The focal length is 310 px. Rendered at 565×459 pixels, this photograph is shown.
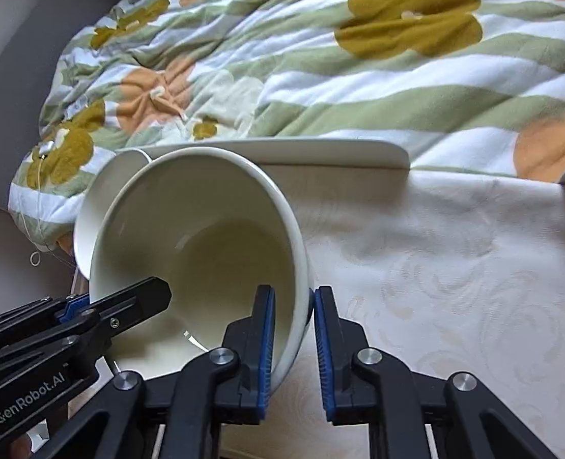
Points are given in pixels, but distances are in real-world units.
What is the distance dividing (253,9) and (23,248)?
3.583 ft

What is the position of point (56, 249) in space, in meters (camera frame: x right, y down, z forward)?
(-0.597, 0.057, 0.668)

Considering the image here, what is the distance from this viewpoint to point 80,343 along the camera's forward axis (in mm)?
93

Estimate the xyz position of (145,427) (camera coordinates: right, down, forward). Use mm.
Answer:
(-36, 52, 64)

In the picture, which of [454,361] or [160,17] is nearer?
[454,361]

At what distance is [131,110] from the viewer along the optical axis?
2.206 feet

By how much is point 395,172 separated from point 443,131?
0.235 m

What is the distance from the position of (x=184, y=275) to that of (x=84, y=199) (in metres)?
0.159

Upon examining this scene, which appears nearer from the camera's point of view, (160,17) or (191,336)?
(191,336)

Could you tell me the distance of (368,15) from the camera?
0.460m

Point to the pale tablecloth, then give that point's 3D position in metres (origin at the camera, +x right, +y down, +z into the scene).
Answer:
[495, 278], at (0.122, 0.029, 0.149)

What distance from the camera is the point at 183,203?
151mm

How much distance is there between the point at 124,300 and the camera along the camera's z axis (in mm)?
135

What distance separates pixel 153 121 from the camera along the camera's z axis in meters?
0.663

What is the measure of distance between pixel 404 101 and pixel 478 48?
0.171m

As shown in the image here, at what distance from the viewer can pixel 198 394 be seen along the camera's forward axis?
65 millimetres

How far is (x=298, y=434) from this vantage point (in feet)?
0.556

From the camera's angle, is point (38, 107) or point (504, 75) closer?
point (504, 75)
